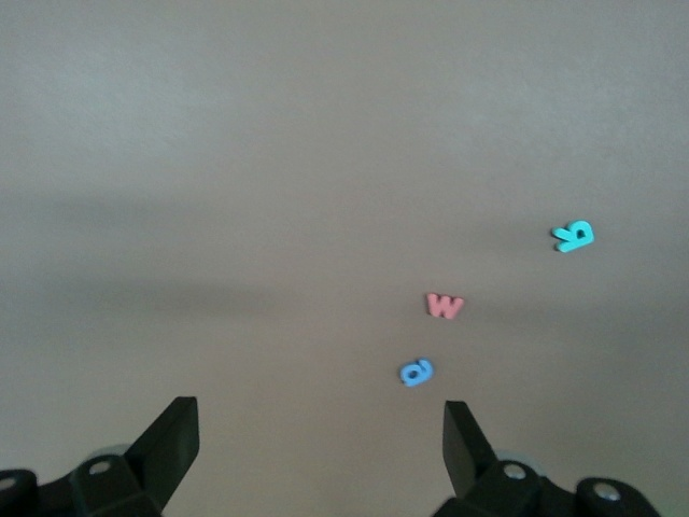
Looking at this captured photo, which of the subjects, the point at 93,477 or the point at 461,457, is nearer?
the point at 93,477

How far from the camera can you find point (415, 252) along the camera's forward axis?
425mm

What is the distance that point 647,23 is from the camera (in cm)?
37.4

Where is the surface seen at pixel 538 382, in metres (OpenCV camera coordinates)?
(0.212, 0.133, 0.461)

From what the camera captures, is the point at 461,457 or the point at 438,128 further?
the point at 438,128

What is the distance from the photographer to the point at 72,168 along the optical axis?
404mm

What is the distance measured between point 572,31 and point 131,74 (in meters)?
0.41

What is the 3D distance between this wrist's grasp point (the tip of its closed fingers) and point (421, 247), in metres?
0.28

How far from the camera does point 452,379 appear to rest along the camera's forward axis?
46.0cm

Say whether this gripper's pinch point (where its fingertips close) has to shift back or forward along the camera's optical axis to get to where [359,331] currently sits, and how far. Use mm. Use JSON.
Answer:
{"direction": "forward", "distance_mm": 282}

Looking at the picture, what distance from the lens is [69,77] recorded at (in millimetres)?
384

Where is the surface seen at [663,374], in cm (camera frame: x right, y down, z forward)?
(35.1, 12.3, 45.9)

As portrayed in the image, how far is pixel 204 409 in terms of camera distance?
0.47 m

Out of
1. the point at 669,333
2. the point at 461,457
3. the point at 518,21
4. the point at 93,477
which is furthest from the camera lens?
the point at 669,333

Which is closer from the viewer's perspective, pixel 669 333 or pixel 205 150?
pixel 205 150

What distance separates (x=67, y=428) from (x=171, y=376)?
0.14 meters

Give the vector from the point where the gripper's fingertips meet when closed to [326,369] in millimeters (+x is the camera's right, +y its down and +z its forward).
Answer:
(-13, 55, 293)

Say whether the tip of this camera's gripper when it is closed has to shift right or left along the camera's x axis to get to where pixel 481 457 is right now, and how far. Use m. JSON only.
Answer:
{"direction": "right", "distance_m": 0.047}

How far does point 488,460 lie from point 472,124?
345mm

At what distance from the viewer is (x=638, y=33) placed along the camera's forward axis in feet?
1.23

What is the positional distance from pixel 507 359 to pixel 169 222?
1.260ft

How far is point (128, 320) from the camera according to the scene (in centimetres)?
44.3

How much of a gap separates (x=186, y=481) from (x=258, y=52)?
18.94 inches

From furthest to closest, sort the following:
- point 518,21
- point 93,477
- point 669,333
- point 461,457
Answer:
point 669,333
point 518,21
point 461,457
point 93,477

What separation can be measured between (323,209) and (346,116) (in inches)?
3.55

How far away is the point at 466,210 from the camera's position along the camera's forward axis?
41.5 cm

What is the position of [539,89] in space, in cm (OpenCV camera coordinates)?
(17.9, -16.2, 38.7)
